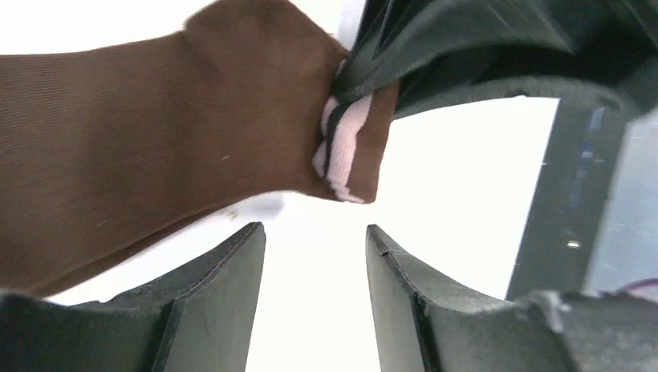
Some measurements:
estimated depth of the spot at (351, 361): 22.7 centimeters.
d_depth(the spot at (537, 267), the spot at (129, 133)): 18.0 centimeters.
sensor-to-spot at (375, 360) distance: 23.8 centimeters.
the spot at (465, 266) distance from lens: 27.2 centimeters.
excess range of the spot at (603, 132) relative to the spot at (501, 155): 7.5 centimeters.
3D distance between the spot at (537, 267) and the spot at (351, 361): 20.8 centimeters.
